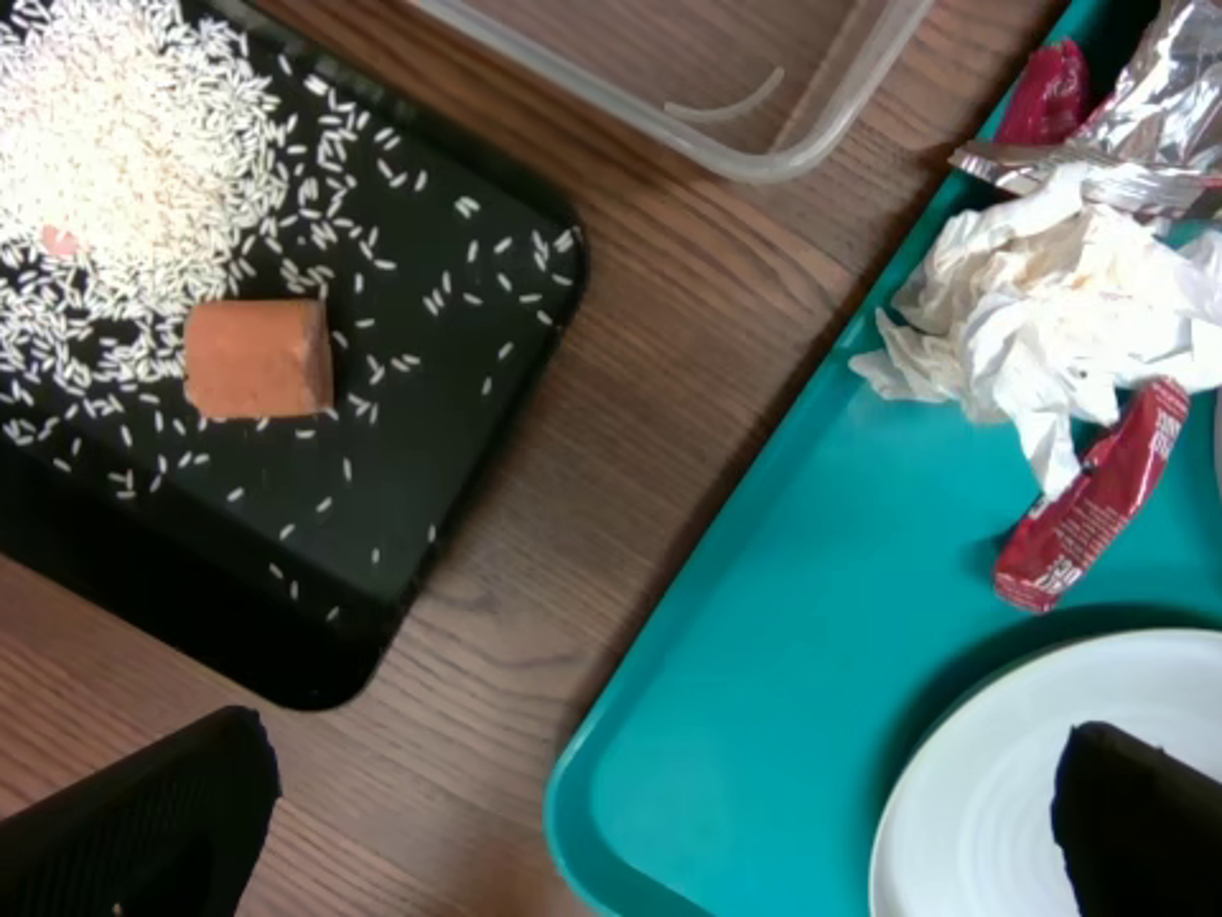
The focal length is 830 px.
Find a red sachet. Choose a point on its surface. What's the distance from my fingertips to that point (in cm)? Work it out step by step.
Where the fingertips would meet: at (658, 752), depth ≈ 9.5 cm
Red sachet: at (1062, 536), depth ≈ 26.3 cm
Forward = object depth - fingertip depth = 26.3 - 9.5 = 16.8 cm
Right of the fingertips ≈ 12.7 cm
Down from the fingertips ≈ -0.9 cm
Total distance = sqrt(forward^2 + right^2 + down^2) = sqrt(16.8^2 + 12.7^2 + (-0.9)^2) = 21.1 cm
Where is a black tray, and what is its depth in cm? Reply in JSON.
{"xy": [276, 607], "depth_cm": 29.7}
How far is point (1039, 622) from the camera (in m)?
0.285
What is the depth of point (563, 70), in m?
0.165
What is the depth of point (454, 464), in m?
0.286
